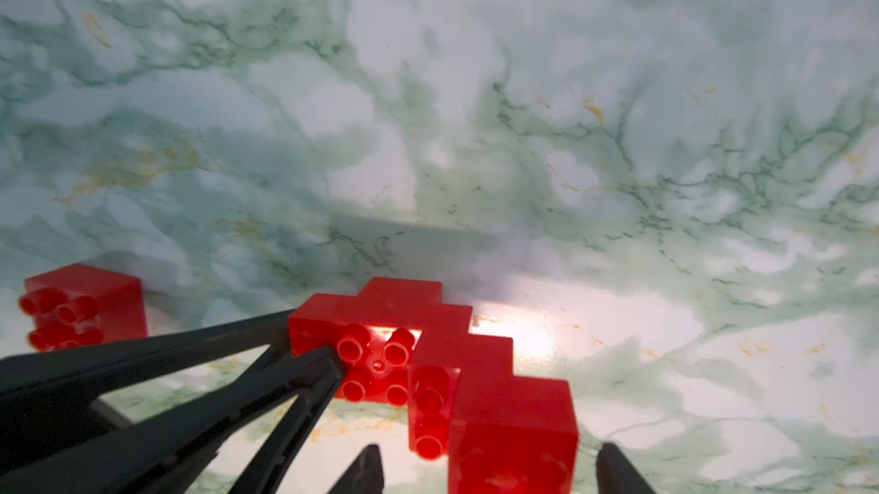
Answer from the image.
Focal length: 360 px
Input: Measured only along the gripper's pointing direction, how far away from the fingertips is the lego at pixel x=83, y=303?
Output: 6.3 cm
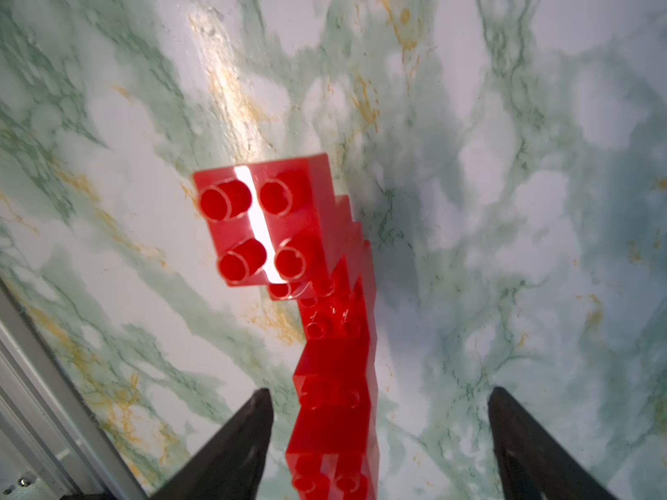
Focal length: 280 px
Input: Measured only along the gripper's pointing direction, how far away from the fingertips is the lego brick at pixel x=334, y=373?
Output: 1.5 cm
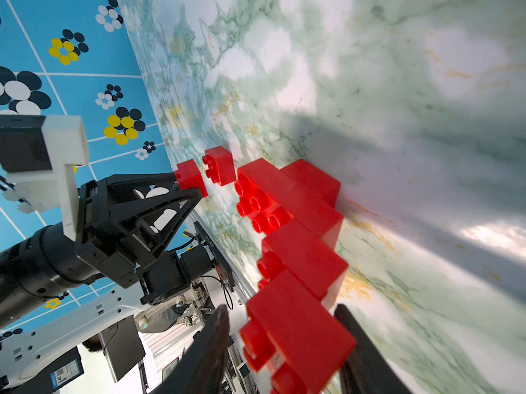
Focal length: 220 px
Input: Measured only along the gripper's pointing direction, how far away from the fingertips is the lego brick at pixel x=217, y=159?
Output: 15.0 cm
